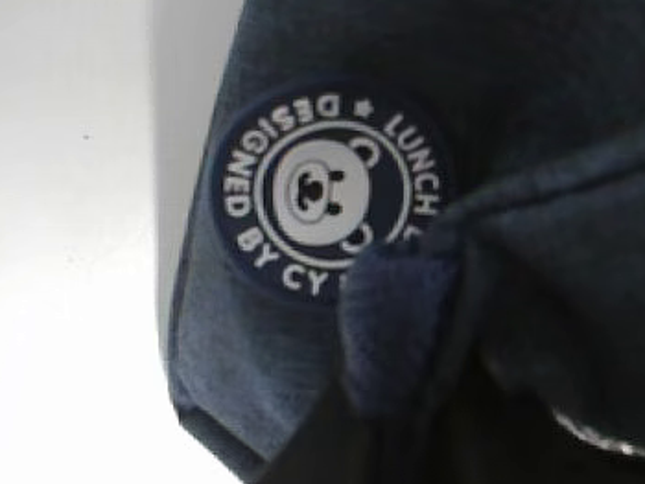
Query: Relative to the camera, is the surface at 8,422 nearer than the surface at 430,372? Yes or no?
Result: no
Query: Distance of the surface at 166,271 from the lens? (in centimetres)
Result: 19.5 centimetres
Query: The surface at 26,413 — depth? (in centimetres)
Result: 19.4 centimetres
Query: What's the distance from my viewpoint to the surface at 137,116? (in centimetres)
Result: 19.0 centimetres
